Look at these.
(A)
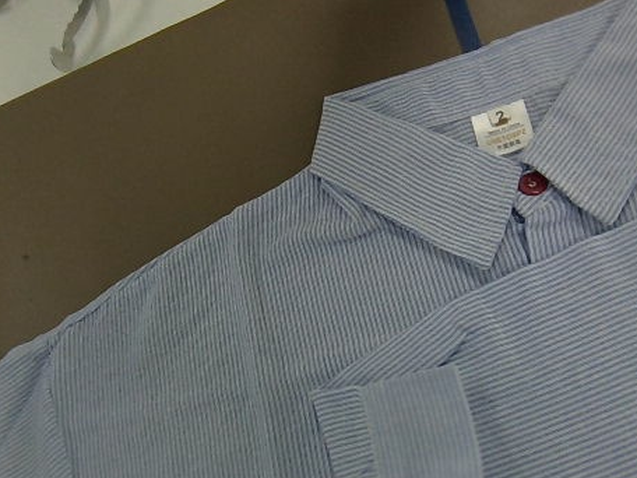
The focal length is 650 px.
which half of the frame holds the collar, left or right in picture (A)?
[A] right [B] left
A
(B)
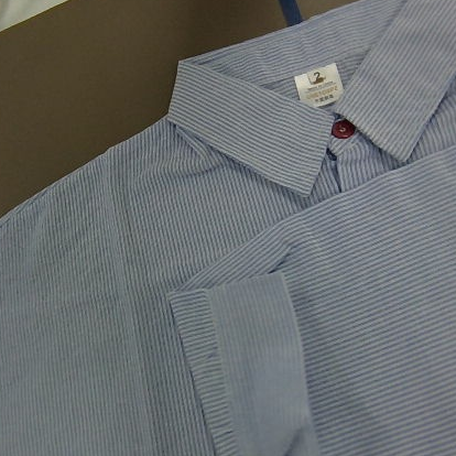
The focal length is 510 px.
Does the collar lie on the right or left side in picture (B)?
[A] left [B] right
B
